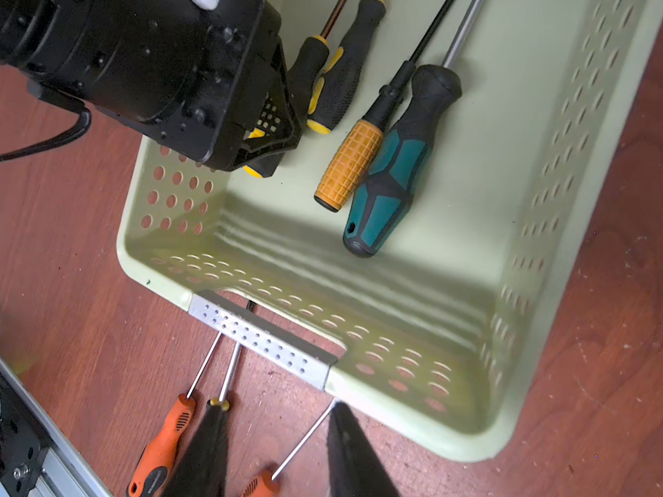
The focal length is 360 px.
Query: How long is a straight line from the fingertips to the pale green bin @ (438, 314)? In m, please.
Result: approx. 0.146 m
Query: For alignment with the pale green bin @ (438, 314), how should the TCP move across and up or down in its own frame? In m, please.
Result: 0.093 m to the right / 0.052 m down
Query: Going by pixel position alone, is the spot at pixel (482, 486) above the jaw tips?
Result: no
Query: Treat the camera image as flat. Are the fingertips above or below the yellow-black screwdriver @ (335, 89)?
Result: below
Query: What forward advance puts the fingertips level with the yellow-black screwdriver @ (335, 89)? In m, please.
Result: approx. 0.179 m
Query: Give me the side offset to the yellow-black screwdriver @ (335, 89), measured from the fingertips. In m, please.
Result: 0.038 m to the right
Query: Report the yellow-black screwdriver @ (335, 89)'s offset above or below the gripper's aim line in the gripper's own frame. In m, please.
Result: 0.053 m up
